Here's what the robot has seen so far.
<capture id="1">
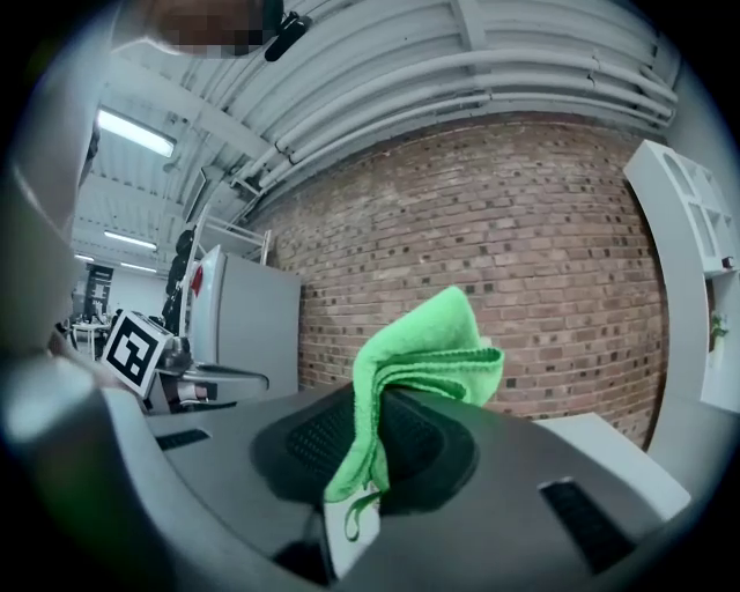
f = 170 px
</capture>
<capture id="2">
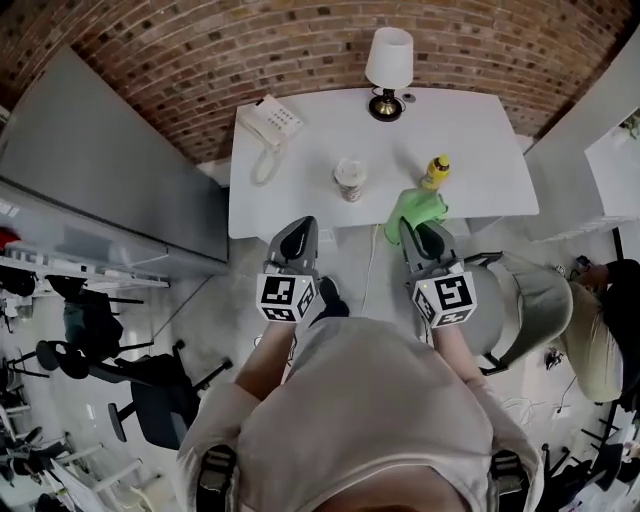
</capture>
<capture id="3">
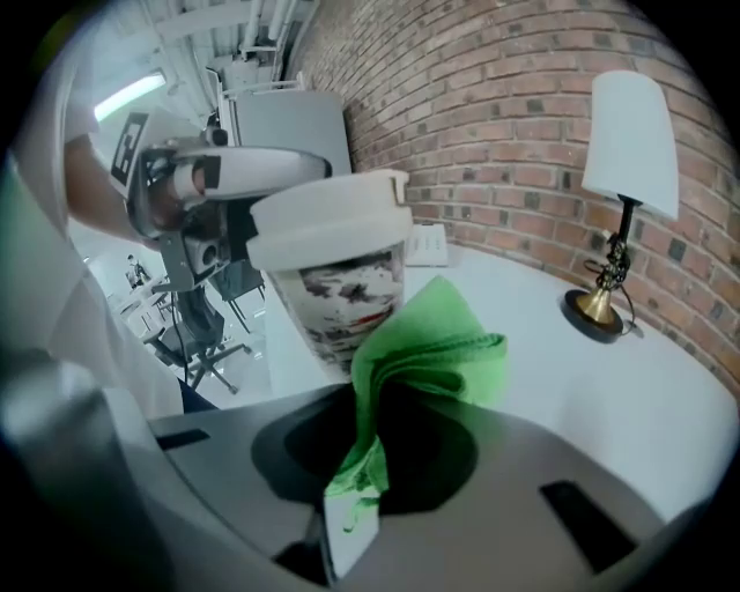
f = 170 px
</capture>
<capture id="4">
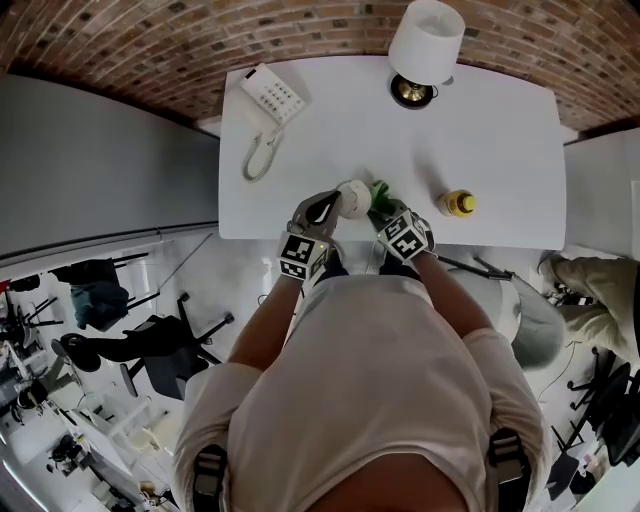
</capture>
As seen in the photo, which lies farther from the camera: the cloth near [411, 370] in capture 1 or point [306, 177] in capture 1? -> Point [306, 177] in capture 1.
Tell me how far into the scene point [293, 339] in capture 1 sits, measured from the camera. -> 101.5 cm.
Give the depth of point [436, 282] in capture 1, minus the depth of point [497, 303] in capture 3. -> 50.9 cm.
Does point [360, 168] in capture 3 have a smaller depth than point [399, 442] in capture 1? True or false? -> False.
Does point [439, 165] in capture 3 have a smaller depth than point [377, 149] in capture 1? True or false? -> True.
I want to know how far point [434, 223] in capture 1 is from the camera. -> 83.3 cm.
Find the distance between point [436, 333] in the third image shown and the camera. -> 9.7 cm.
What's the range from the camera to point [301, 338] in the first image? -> 112.8 cm.
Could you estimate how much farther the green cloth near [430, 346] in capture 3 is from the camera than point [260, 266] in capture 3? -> 3.0 cm.
